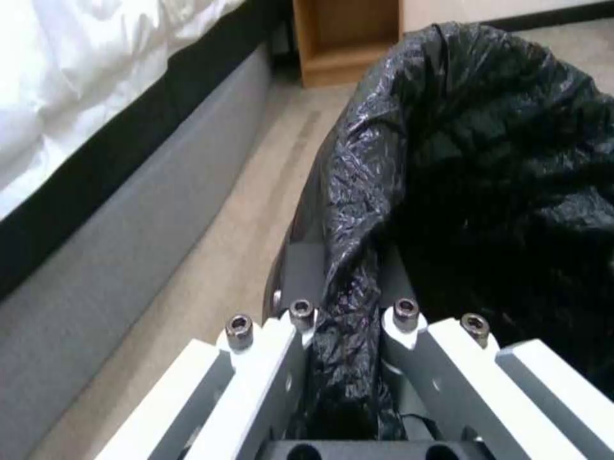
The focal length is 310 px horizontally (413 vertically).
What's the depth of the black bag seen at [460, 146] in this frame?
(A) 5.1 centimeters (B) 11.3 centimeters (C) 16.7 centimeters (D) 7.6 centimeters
(C)
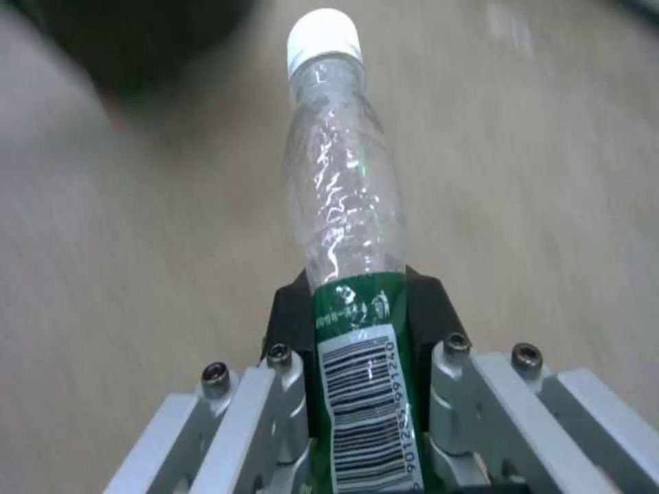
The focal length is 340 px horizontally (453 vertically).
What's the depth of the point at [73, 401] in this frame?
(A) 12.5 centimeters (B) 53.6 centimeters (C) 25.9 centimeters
(C)
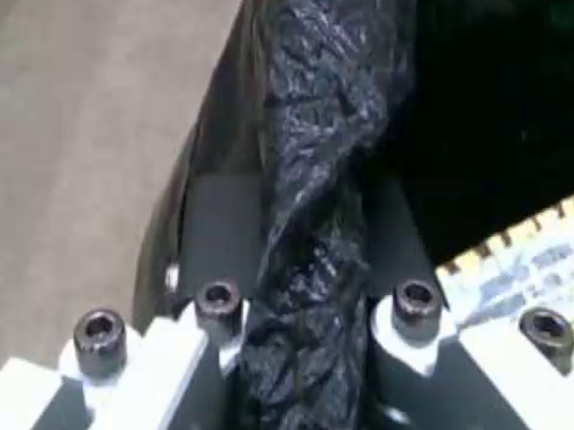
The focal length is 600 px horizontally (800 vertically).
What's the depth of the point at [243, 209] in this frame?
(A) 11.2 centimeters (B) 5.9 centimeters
(A)
